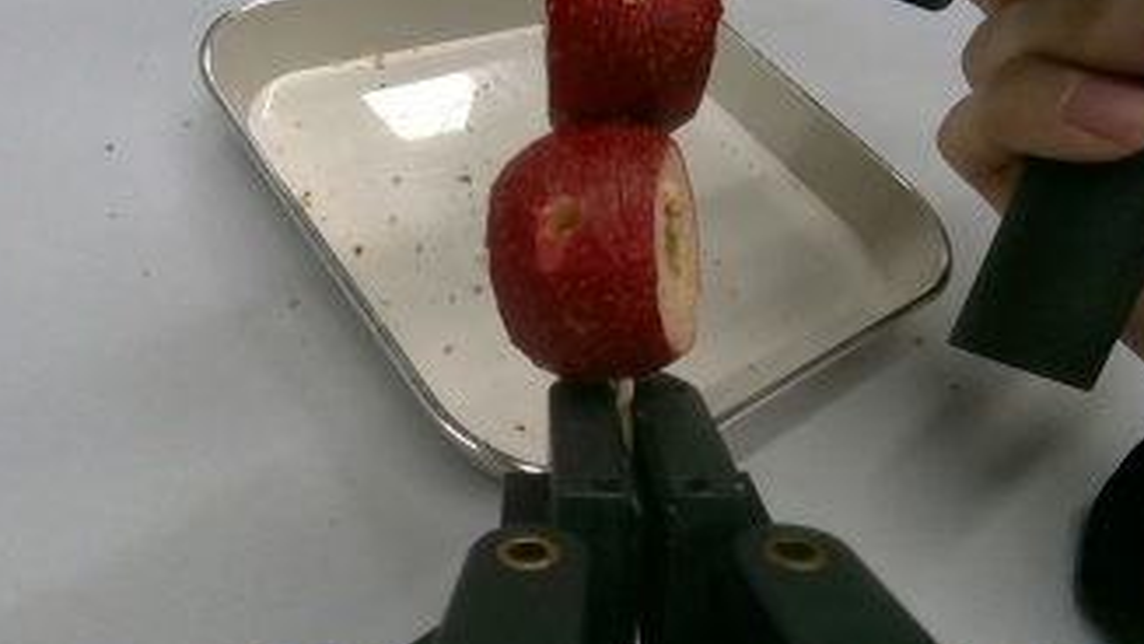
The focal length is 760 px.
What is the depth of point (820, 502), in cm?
16.2
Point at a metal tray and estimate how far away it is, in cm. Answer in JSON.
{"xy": [376, 78], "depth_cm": 20.4}
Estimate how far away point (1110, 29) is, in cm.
11.2
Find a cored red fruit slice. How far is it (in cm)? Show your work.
Pixel: (592, 225)
Edges: (592, 127), (592, 379)
Apparent size = 379 − 127 = 252 px
Real size ≈ 2.8 cm
Distance from the camera = focal length × real size / apparent size = 760 × 2.8 / 252 = 8.4 cm
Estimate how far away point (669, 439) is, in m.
0.084
